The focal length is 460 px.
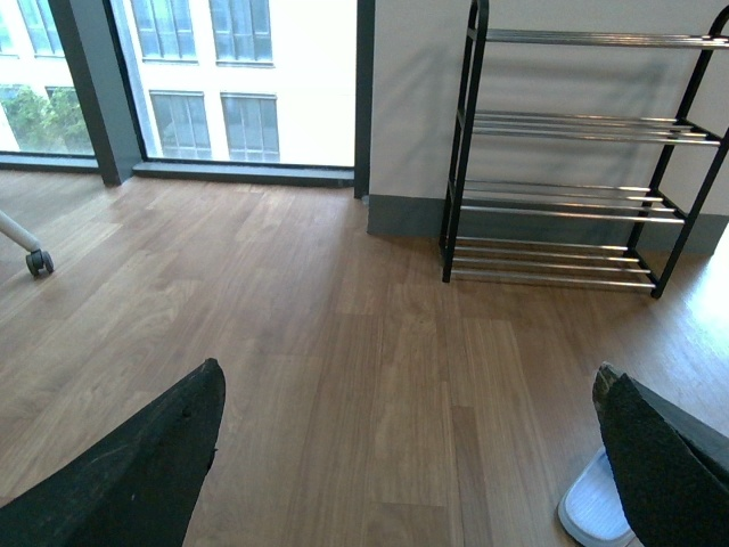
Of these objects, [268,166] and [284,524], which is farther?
[268,166]

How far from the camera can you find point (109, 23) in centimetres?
149.8

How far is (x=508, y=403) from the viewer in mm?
737

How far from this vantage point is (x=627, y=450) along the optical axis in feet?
0.28

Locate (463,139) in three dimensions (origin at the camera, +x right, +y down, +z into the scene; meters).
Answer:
(0.191, -0.274, 0.886)

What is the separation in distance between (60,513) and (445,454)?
0.66 metres

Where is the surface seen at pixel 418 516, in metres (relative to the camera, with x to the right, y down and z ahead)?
(0.069, 0.305, 0.584)

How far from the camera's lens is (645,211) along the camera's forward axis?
107.6 centimetres

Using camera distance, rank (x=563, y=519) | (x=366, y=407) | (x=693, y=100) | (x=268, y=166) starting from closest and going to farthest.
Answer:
(x=563, y=519) < (x=366, y=407) < (x=693, y=100) < (x=268, y=166)

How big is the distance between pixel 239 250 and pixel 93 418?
1.863ft

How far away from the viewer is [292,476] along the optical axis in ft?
2.08

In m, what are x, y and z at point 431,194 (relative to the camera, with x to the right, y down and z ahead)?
(0.163, -0.213, 1.128)

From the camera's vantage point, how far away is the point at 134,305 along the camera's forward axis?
978 mm

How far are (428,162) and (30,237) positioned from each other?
1009 mm

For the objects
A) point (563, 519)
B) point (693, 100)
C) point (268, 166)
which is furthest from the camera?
point (268, 166)

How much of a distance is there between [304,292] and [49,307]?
0.56 metres

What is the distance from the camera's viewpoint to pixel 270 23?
152.7 centimetres

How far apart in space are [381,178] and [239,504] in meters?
0.79

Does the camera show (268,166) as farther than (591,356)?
Yes

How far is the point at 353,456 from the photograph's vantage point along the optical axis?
2.162 feet

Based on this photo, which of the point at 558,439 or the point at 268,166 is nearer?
the point at 558,439

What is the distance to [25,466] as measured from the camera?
64.0cm

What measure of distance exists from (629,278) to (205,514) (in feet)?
3.26
